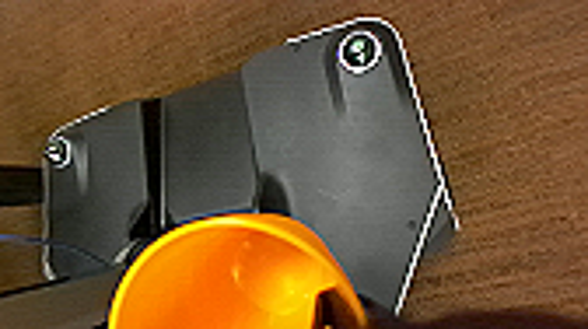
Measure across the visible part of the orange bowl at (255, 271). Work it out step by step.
True span ≈ 8.3 cm
Edge pixels: (127, 271), (341, 271)
Span in pixels = 341 - 127 = 214 px
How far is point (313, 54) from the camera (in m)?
0.449
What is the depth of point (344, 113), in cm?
42.3
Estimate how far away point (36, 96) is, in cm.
90.8
